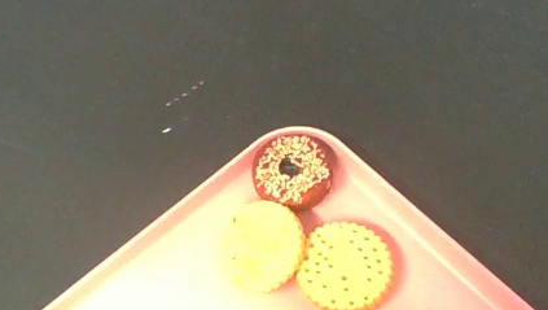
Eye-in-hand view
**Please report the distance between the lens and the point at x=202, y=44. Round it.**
The depth is 39 centimeters.

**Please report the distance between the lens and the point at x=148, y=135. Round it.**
The depth is 36 centimeters.

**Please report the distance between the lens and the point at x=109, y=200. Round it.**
The depth is 34 centimeters.

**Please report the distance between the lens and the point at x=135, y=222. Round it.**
The depth is 33 centimeters.

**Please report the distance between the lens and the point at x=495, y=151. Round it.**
The depth is 32 centimeters.

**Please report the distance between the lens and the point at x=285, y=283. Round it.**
The depth is 29 centimeters.

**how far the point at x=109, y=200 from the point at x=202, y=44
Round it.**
About 13 centimeters apart.

